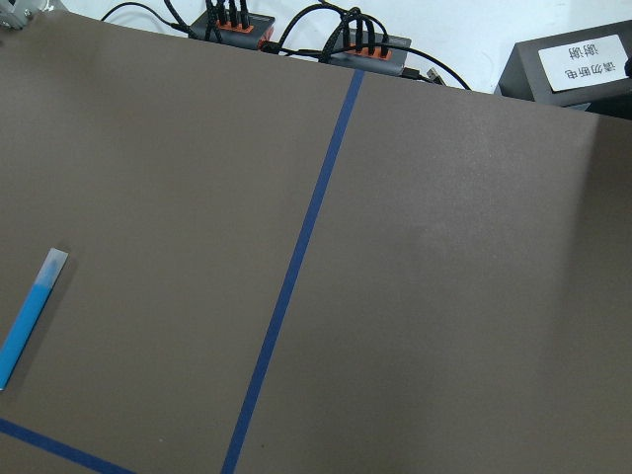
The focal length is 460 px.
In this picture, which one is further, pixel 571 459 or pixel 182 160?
pixel 182 160

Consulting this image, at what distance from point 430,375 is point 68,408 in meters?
0.304

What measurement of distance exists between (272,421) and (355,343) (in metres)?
0.091

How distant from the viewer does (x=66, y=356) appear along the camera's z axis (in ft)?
1.310

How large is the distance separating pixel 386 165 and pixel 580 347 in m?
0.215

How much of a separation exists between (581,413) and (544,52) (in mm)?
340

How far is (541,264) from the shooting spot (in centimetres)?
37.4

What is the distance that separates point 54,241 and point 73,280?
1.80 inches

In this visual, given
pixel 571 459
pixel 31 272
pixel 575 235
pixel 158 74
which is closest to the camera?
pixel 571 459

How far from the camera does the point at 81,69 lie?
48.0 centimetres

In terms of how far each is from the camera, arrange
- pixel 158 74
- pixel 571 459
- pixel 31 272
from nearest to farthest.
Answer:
pixel 571 459
pixel 31 272
pixel 158 74

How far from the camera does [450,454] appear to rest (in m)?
0.344

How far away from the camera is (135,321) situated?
400mm

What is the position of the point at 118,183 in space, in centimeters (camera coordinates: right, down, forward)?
(-19.0, -5.0, 43.9)

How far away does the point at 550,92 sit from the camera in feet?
1.464

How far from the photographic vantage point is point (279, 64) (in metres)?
0.453

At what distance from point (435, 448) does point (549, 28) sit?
0.492 metres

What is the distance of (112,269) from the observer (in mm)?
416

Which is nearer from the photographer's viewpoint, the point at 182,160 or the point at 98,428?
the point at 98,428

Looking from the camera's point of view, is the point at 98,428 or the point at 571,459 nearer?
the point at 571,459

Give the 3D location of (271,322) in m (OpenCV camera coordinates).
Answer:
(-0.038, 0.074, 0.387)

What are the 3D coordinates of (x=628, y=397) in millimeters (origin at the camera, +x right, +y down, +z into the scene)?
(234, 122, 340)

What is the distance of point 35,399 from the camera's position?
39.3 centimetres
